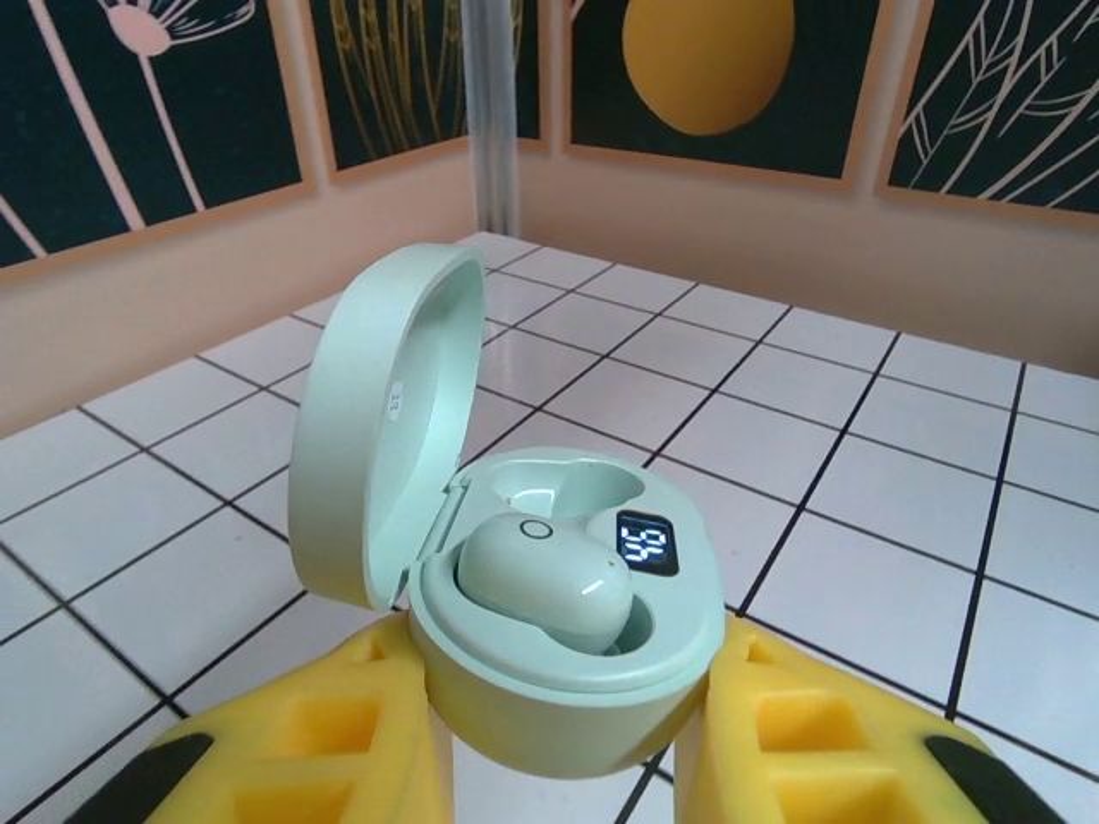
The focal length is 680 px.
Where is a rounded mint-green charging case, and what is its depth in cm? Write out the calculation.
Location: (593, 670)
Endpoints: (321, 340), (669, 741)
Span in the image = √((669 − 321)² + (741 − 340)²) = 531 px
Physical span ≈ 5.8 cm
Depth = focal length × physical span ÷ span in the image = 680 × 5.8 ÷ 531 = 7.4 cm
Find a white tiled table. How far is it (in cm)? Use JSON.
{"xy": [893, 464], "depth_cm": 45.7}
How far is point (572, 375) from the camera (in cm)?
56.0
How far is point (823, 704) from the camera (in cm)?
7.2
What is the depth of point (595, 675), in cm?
6.9
